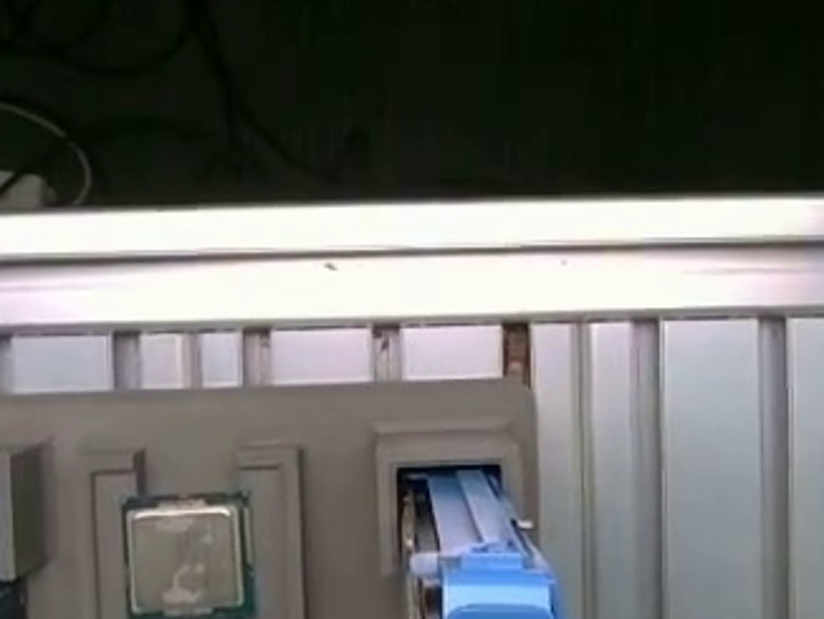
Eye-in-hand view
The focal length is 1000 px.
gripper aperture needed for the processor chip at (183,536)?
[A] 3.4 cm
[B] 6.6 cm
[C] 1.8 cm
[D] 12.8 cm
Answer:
A
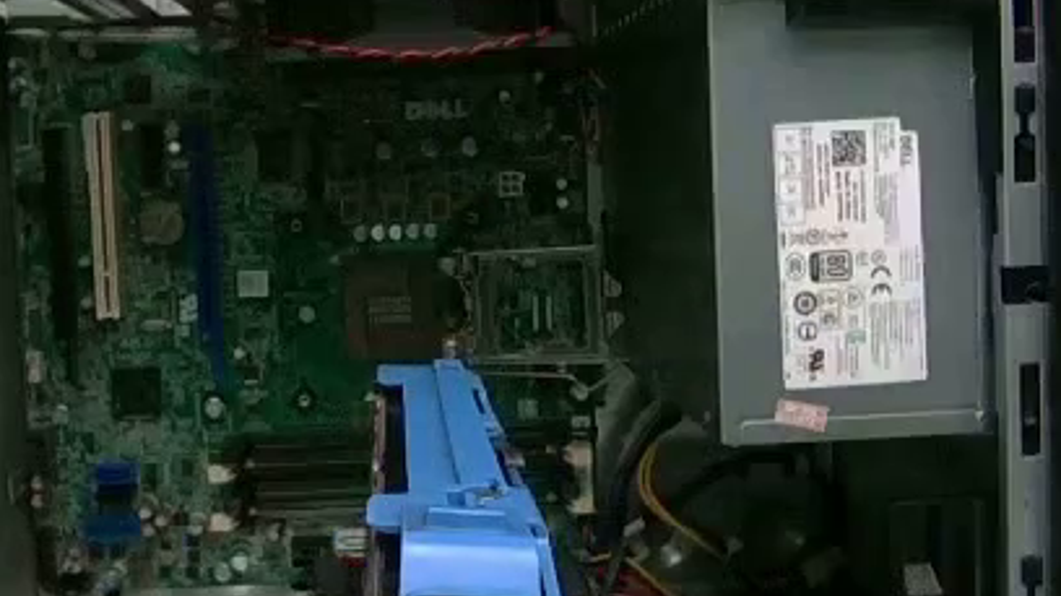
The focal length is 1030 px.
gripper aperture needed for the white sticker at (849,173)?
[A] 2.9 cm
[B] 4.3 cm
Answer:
B
